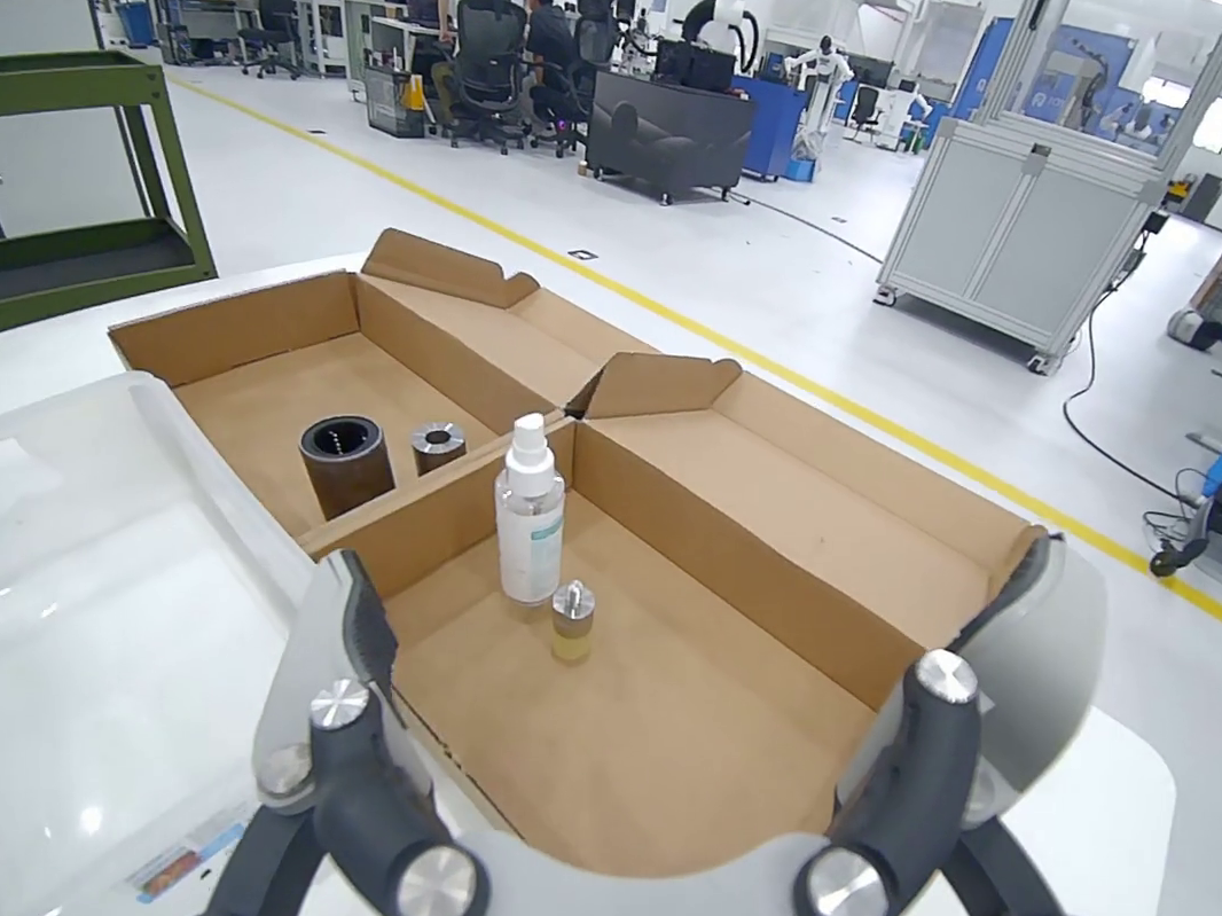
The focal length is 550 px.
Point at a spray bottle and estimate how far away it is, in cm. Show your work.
Pixel: (529, 516)
Endpoints: (495, 510), (564, 510)
Size in the image = 564 - 495 = 69 px
Real size ≈ 3.9 cm
Depth = focal length · real size / size in the image = 550 · 3.9 / 69 = 31.1 cm
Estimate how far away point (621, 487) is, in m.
0.415
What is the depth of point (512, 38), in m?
3.225
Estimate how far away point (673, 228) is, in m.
2.934
